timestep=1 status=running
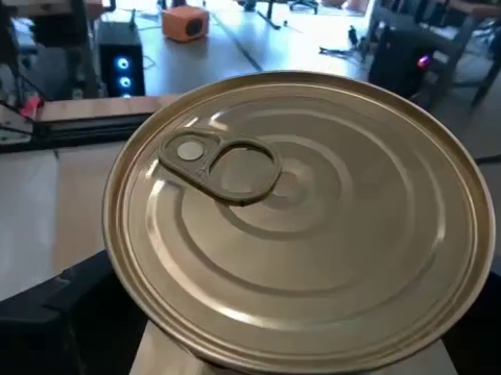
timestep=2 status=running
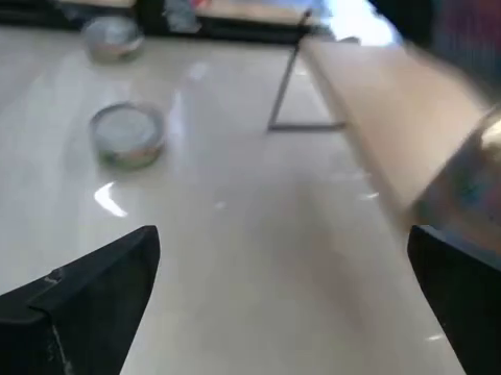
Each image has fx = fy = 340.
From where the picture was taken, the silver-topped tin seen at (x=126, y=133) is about 41.2 centimetres away.
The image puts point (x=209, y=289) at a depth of 34.9 centimetres.
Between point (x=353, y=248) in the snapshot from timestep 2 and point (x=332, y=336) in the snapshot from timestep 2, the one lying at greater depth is point (x=353, y=248) in the snapshot from timestep 2.
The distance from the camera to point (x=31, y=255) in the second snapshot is 33.5 centimetres.
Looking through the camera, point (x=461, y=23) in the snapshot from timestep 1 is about 260.5 centimetres away.
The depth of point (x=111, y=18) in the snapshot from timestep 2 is 56.2 centimetres.
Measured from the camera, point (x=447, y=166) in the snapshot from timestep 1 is 8.6 centimetres away.
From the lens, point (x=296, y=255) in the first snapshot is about 8.1 centimetres away.
